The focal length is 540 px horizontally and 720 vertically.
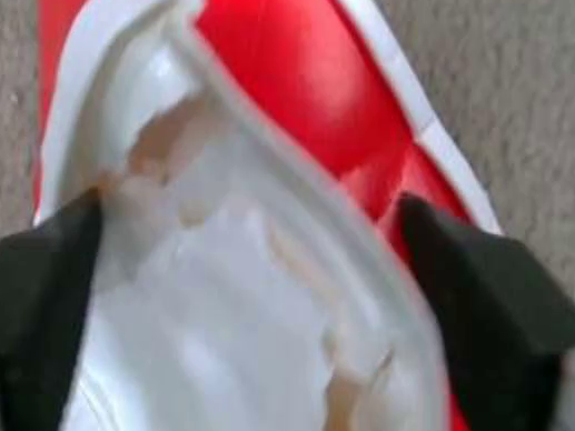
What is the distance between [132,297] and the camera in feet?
0.43

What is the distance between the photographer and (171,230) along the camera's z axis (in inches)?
5.10

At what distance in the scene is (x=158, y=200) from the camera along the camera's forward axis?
12.9cm

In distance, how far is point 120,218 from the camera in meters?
0.13

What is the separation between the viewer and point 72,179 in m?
0.12

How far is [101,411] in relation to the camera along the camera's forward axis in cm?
13.8
